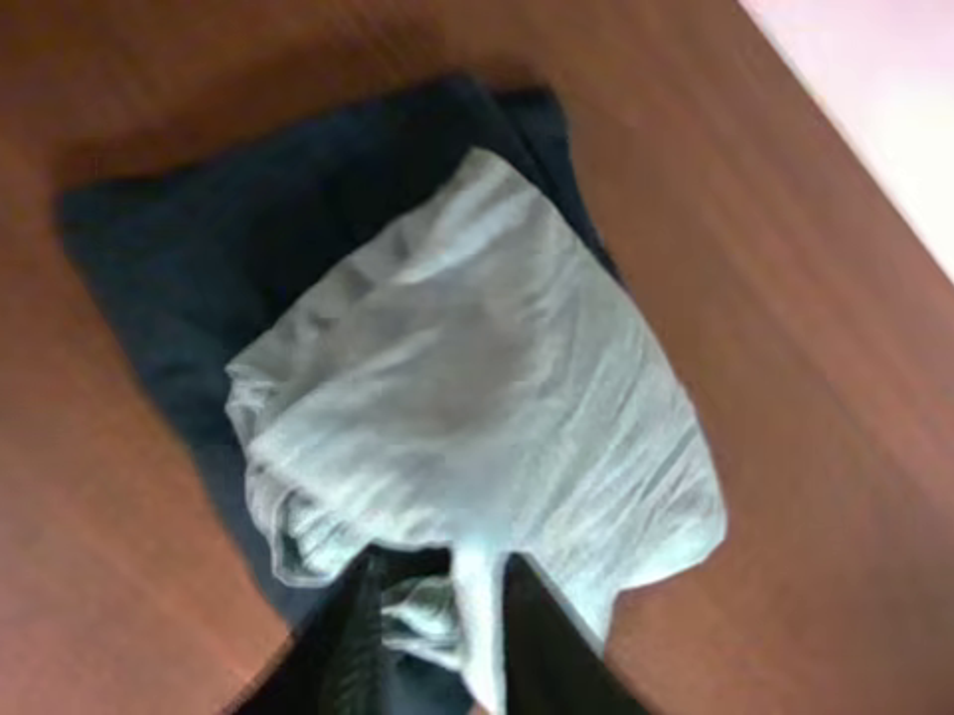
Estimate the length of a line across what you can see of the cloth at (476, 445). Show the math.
Actual size ~ 18.3 cm
Endpoints: (306, 585), (637, 314)
Size in pixels = sqrt((637 - 306)**2 + (585 - 314)**2) = 428 px
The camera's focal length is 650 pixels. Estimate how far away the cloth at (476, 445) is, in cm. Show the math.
Depth = focal length * actual size / size in pixels = 650 * 18.3 / 428 = 27.8 cm
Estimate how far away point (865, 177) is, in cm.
47.7
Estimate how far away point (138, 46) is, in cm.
32.1
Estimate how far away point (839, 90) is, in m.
0.453
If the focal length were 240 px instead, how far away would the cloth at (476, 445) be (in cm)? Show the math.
Depth = focal length * actual size / size in pixels = 240 * 18.3 / 428 = 10.3 cm
